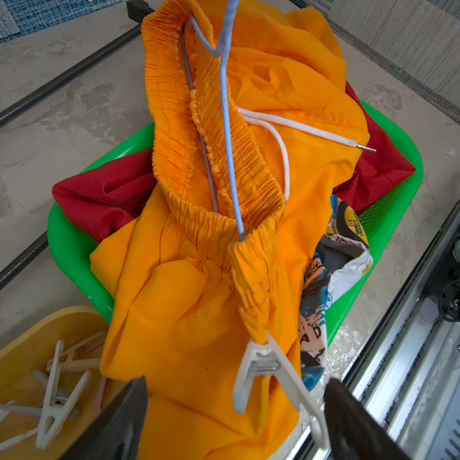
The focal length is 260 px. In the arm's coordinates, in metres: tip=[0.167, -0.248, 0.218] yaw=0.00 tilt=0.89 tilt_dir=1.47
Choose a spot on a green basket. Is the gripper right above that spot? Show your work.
Green basket: pixel (72, 245)
Spot straight below the gripper: (225, 358)
Offset right in the image ~ -0.126 m
Offset up in the image ~ 0.079 m
Image right, in the arm's axes = (cos(yaw), sin(yaw)) = (cos(0.00), sin(0.00)) = (1.000, 0.000)
Image up, in the arm's axes = (-sin(yaw), cos(yaw)) = (0.000, 1.000)
Move = offset right * image right + offset up * image up = -0.126 * (1.000, 0.000) + 0.079 * (0.000, 1.000) = (-0.126, 0.079) m
New position = tip + move = (0.167, -0.248) + (-0.126, 0.079) = (0.041, -0.169) m
Distance to move = sqrt((-0.126)**2 + 0.079**2) = 0.149 m
Lined up (within 0.02 m)? 0.149 >= 0.02, so no
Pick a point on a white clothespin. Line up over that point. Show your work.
White clothespin: pixel (55, 413)
Spot straight below the gripper: (225, 358)
Offset right in the image ~ -0.137 m
Offset up in the image ~ -0.043 m
Image right, in the arm's axes = (cos(yaw), sin(yaw)) = (cos(0.00), sin(0.00)) = (1.000, 0.000)
Image up, in the arm's axes = (-sin(yaw), cos(yaw)) = (0.000, 1.000)
Move = offset right * image right + offset up * image up = -0.137 * (1.000, 0.000) + (-0.043) * (0.000, 1.000) = (-0.137, -0.043) m
New position = tip + move = (0.167, -0.248) + (-0.137, -0.043) = (0.030, -0.291) m
Distance to move = sqrt((-0.137)**2 + (-0.043)**2) = 0.144 m
Lined up to begin with (within 0.02 m)? 0.144 >= 0.02, so no
